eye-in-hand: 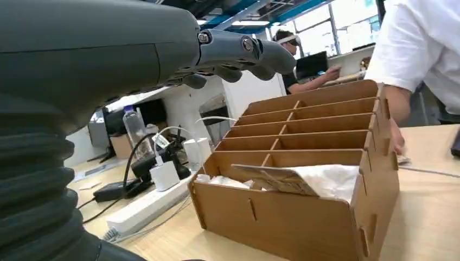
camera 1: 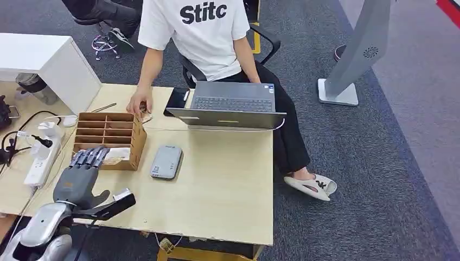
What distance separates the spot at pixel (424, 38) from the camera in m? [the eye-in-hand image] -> About 0.448 m
